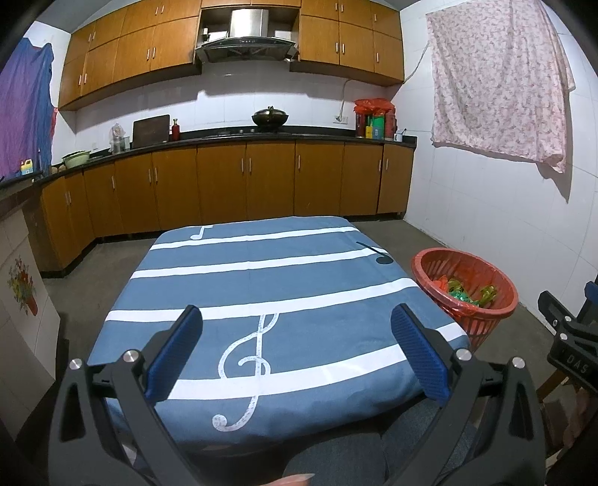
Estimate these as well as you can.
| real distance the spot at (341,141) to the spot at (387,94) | 1.13 m. |
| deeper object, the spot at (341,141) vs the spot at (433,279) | The spot at (341,141). |
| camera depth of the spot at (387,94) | 2.04 m. |
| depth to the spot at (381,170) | 1.90 m. |
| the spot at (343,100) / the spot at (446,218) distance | 1.58 m. |
